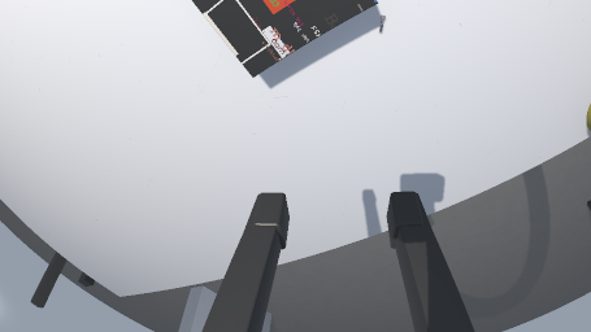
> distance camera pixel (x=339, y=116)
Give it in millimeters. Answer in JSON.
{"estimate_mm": 338}
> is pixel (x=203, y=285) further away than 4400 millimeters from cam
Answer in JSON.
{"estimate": false}
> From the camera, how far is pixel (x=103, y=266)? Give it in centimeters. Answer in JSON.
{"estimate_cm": 75.2}
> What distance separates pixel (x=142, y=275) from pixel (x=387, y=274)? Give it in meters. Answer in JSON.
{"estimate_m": 1.568}
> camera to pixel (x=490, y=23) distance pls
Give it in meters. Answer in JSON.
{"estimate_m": 0.240}
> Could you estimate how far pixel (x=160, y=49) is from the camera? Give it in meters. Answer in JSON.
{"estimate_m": 0.306}
